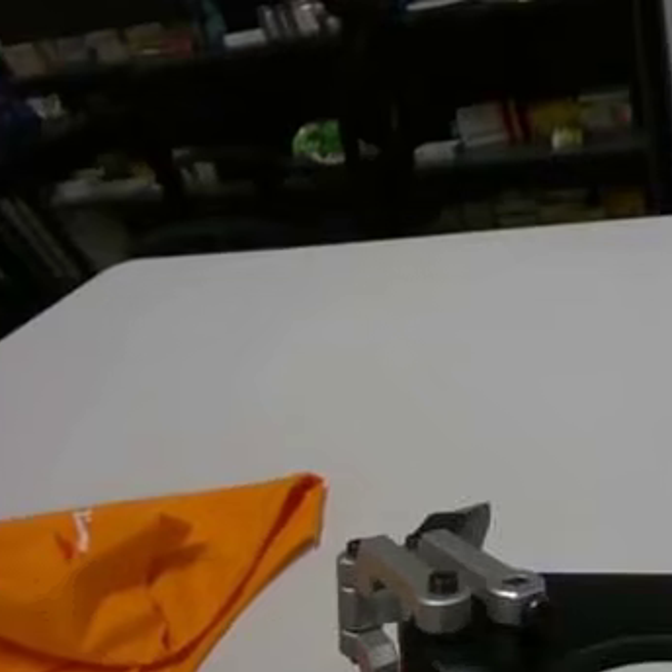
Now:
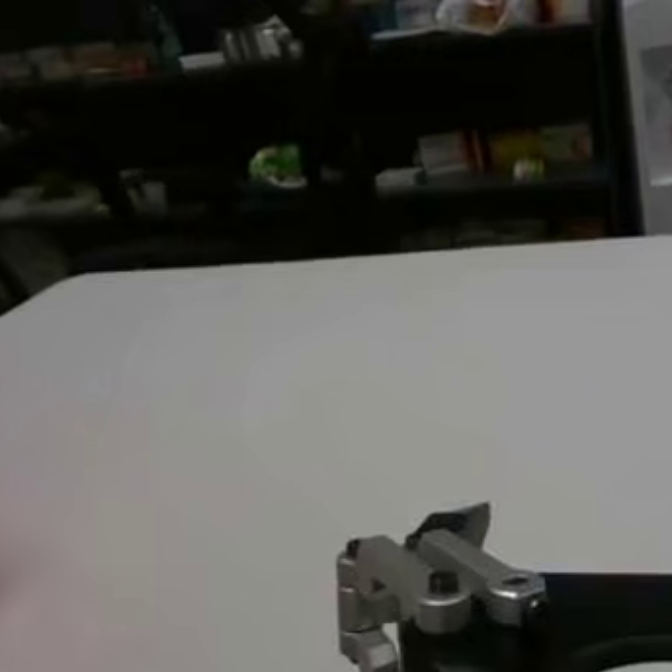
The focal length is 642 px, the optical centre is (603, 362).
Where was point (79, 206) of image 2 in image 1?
[138, 185]
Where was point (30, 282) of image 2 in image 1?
[97, 260]
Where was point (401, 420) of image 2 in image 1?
[425, 412]
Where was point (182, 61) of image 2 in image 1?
[226, 40]
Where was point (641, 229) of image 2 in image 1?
out of view
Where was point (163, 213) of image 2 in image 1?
[213, 192]
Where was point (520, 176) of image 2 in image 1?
[558, 146]
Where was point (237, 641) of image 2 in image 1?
[261, 637]
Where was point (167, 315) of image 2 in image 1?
[206, 301]
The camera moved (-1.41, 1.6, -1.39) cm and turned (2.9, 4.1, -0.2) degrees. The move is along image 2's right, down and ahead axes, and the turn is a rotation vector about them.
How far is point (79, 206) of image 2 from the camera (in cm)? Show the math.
In image 1: (138, 185)
Lens distortion: small
Without the rotation = (138, 185) rotated by (-2.9, -4.1, 0.2) degrees = (71, 209)
Parallax in x = 71 - 79 = -8 px, too small to triangulate
Depth ≈ 207.8 cm
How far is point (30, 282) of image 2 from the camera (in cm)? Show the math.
In image 1: (97, 260)
Lens distortion: small
Without the rotation = (97, 260) rotated by (-2.9, -4.1, 0.2) degrees = (22, 286)
Parallax in x = 22 - 30 = -8 px, too small to triangulate
Depth ≈ 225.5 cm
